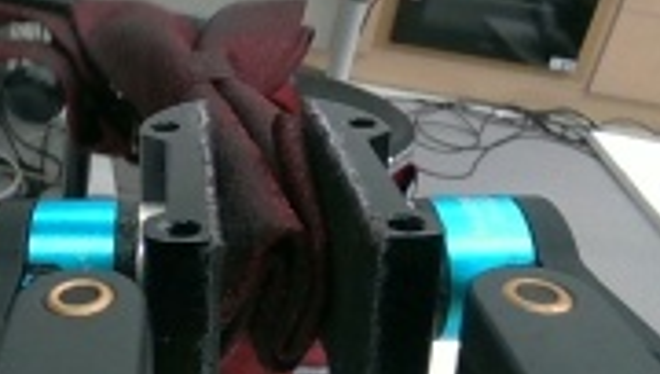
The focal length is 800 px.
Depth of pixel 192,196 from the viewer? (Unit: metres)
Roughly 0.086 m

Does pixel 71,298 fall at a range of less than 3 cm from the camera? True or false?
False

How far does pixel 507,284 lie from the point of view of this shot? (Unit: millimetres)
Roughly 75 mm

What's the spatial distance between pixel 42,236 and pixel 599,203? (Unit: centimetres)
Roughly 222.6 cm

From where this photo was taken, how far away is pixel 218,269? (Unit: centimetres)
Roughly 8.0 cm

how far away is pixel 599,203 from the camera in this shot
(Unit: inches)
Roughly 86.5 in

